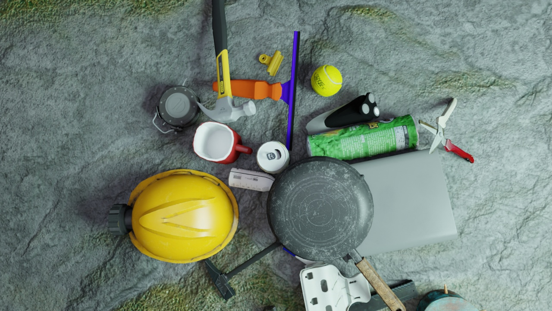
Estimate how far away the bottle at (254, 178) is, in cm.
85.3
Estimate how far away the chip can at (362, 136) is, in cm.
82.5
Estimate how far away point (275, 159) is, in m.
0.78
